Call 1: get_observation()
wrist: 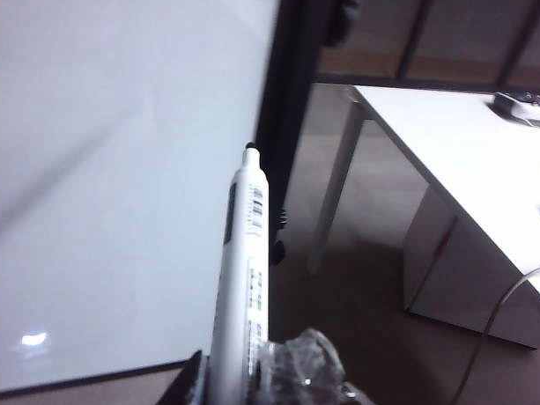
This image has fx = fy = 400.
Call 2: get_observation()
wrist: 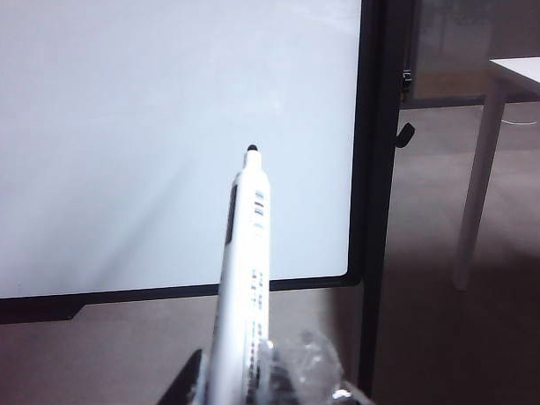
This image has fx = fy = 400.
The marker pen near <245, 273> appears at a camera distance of 4 in.
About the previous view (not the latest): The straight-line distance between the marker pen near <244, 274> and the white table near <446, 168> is 36 in.
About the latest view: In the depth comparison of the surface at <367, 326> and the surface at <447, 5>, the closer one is the surface at <367, 326>.
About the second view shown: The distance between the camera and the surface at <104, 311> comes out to 59 in.
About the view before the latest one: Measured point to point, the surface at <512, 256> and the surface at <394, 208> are 53 in apart.
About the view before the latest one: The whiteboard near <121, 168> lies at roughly 13 in from the camera.
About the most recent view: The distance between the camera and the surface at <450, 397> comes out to 42 in.
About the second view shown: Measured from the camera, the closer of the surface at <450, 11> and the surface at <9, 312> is the surface at <9, 312>.
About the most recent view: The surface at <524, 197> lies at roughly 73 in from the camera.
